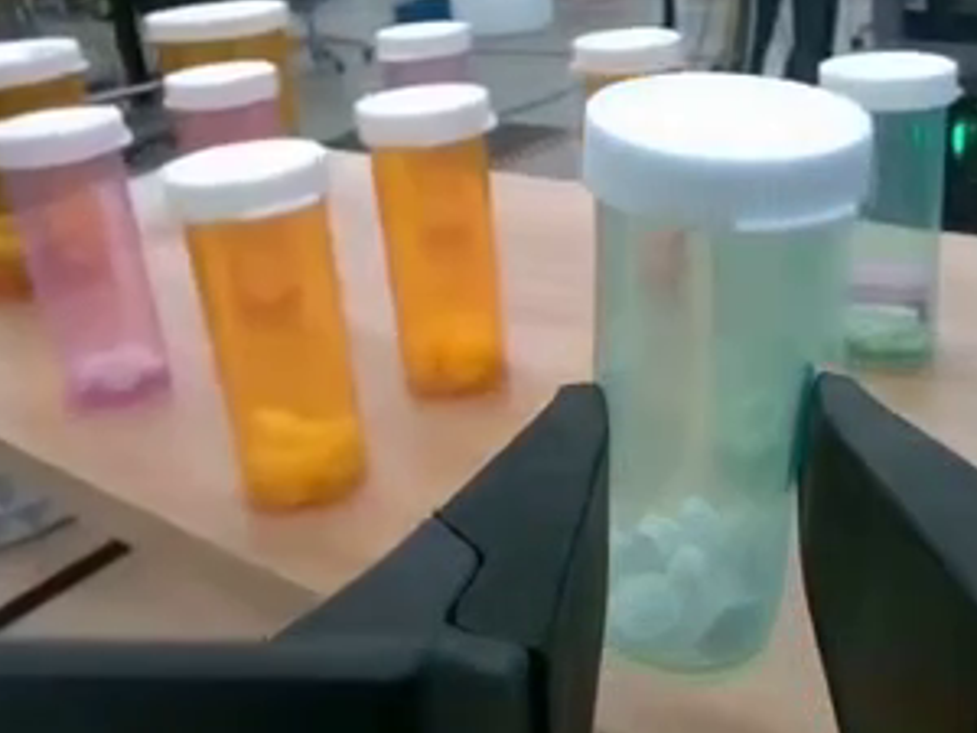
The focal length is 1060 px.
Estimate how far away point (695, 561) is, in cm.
10.8
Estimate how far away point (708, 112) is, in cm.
10.1
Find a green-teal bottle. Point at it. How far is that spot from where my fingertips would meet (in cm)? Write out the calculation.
Where the fingertips would meet: pixel (697, 429), depth ≈ 10.9 cm
Green-teal bottle: pixel (718, 363), depth ≈ 10.0 cm
Forward = object depth - fingertip depth = 10.0 - 10.9 = -0.9 cm
Right of the fingertips ≈ 0.1 cm
Down from the fingertips ≈ -0.8 cm
Straight-line distance = √(forward² + right² + down²) = √((-0.9)² + 0.1² + (-0.8)²) = 1.2 cm
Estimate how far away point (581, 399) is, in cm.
9.9
